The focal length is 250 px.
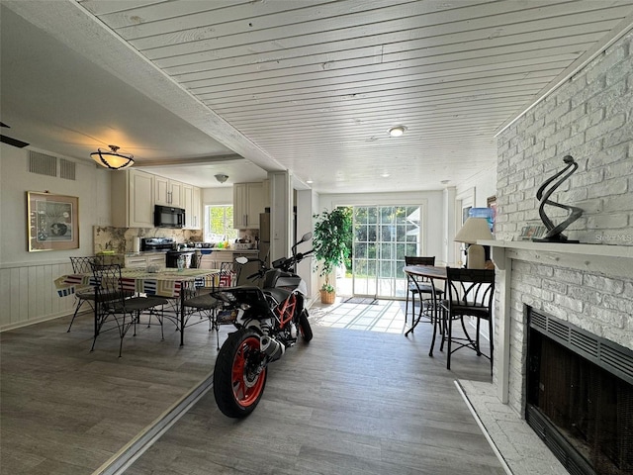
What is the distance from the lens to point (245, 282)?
5129mm

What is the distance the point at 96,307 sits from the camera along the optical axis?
9.39ft

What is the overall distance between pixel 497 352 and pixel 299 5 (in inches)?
99.3

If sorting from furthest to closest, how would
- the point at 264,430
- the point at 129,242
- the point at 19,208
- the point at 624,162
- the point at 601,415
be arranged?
the point at 129,242
the point at 19,208
the point at 264,430
the point at 601,415
the point at 624,162

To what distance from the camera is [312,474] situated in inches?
52.7

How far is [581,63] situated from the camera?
1298 millimetres

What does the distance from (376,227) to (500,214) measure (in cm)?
325

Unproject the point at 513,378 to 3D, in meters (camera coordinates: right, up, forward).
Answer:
(1.41, -1.01, 1.82)

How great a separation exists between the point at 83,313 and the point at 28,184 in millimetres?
2007

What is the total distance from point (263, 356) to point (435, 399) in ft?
4.47

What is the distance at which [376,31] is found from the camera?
1139 mm

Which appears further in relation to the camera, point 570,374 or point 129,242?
point 129,242

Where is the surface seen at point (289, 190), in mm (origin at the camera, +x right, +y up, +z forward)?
(-383, 662, 3580)

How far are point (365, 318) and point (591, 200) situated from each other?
313cm

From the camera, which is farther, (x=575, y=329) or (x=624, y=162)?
(x=575, y=329)

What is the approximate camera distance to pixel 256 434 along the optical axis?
160cm

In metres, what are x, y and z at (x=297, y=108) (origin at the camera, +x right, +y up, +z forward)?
(-0.14, 0.95, 1.86)

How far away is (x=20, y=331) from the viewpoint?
3.21 metres

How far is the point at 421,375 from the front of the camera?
7.54 ft

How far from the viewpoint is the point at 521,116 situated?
6.09ft

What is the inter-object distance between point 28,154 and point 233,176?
276 cm

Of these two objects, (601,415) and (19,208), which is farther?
(19,208)

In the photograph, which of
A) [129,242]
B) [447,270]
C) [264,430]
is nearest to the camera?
[264,430]
